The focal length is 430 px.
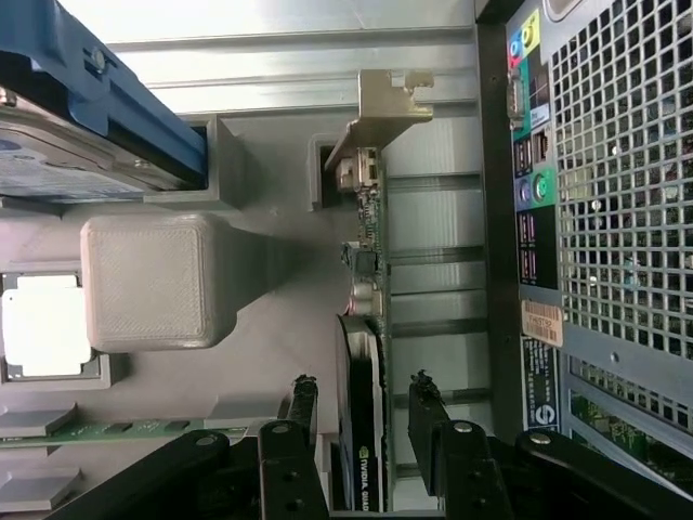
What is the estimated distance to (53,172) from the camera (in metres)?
0.143

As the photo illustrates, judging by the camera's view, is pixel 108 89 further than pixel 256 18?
No

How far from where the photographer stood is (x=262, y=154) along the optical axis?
0.227 meters

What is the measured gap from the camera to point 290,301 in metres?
0.229

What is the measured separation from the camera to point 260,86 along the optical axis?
0.748 ft

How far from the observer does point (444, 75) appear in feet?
0.754

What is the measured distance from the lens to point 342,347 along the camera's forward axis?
6.49 inches

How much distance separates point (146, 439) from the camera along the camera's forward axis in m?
0.202

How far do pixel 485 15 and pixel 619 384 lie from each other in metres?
0.177

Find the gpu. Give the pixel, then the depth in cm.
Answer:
[360,352], 15.4 cm

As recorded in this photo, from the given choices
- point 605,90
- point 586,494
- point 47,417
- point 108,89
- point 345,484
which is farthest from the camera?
point 47,417

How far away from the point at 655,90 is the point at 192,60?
21.0cm

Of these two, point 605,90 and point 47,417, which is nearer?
point 605,90

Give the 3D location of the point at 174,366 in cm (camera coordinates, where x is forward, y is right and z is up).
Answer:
(22.6, -9.1, -5.4)

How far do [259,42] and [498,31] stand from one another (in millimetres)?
124

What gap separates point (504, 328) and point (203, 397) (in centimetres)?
16.3

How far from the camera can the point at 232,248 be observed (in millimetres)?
99

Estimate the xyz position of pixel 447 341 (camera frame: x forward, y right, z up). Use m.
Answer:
(0.236, 0.057, -0.043)
